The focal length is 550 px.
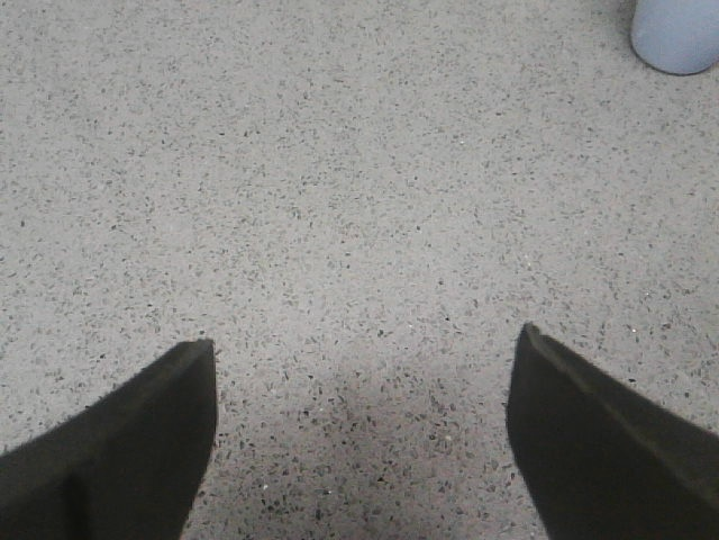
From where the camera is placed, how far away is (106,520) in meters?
0.072

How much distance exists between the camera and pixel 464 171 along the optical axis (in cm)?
31.1

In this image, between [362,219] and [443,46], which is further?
[443,46]

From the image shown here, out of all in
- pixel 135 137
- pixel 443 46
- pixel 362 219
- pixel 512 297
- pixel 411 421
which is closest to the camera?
pixel 411 421

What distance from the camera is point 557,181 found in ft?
1.009

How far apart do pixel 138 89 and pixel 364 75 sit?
139mm

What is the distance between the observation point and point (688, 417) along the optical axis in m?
0.248

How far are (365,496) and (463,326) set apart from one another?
89 mm

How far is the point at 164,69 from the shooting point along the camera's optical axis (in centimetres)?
34.8

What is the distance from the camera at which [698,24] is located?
311 mm

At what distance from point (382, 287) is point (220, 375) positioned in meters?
0.088

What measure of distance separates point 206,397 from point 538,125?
0.277 m

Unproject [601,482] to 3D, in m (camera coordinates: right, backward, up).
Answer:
(0.035, -0.081, -0.034)

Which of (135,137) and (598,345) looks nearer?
(598,345)

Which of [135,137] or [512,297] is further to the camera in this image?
[135,137]

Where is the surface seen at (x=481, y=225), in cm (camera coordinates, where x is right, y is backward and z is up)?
(6.5, -29.5, 1.0)

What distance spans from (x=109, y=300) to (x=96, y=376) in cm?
3.7

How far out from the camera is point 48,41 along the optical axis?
36.0cm

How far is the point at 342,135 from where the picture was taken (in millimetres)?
323

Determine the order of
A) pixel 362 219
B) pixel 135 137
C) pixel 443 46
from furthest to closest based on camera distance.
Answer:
1. pixel 443 46
2. pixel 135 137
3. pixel 362 219

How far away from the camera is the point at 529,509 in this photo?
230mm

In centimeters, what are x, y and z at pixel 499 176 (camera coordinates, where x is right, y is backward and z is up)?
(7.8, -30.9, 3.9)

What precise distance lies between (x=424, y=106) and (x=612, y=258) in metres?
0.137
